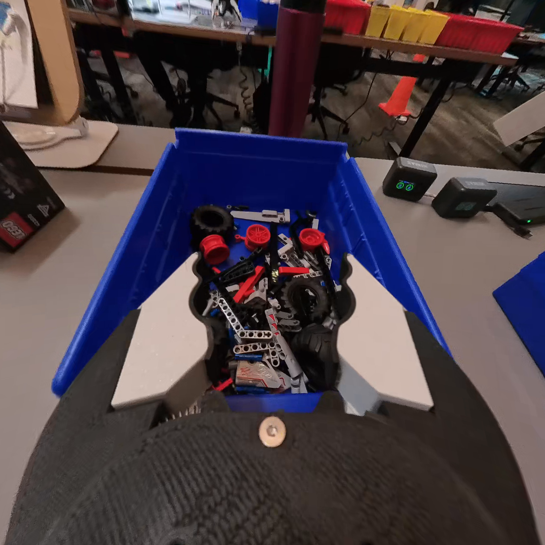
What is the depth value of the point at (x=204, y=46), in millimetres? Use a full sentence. Looking through the camera, the point at (x=204, y=46) is about 1236mm away.
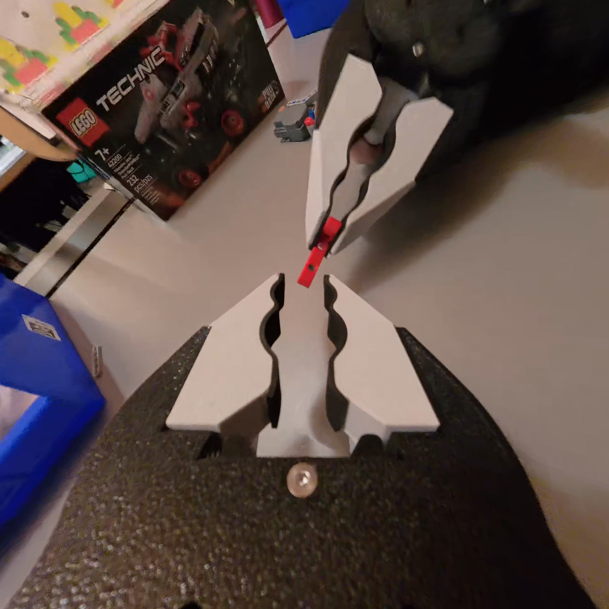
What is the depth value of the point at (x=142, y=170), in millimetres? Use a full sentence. Looking through the camera, the point at (x=142, y=170) is about 303mm away.
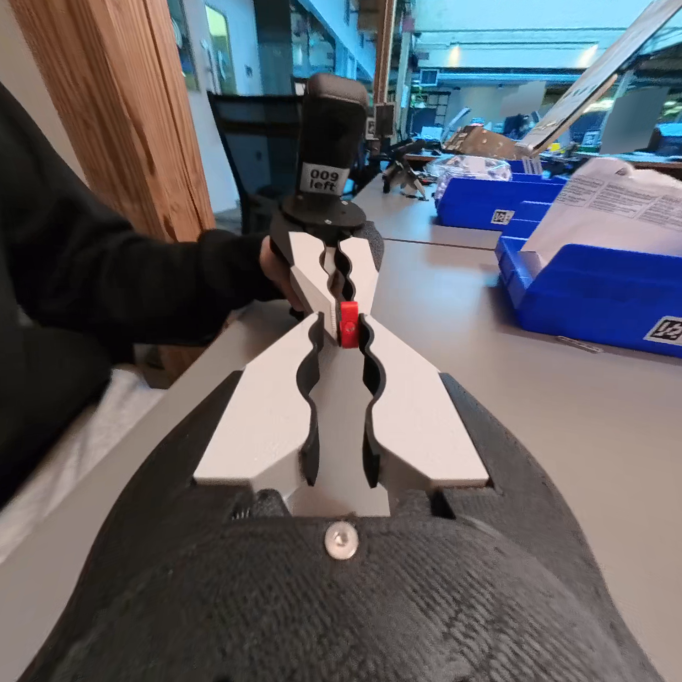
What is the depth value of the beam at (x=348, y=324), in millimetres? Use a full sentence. Looking through the camera, the beam at (x=348, y=324) is about 139mm away.
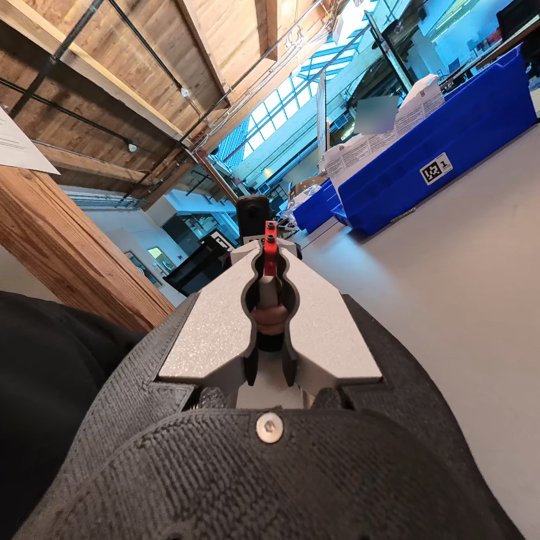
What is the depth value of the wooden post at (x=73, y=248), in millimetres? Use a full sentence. Looking through the camera, the wooden post at (x=73, y=248) is about 691mm away.
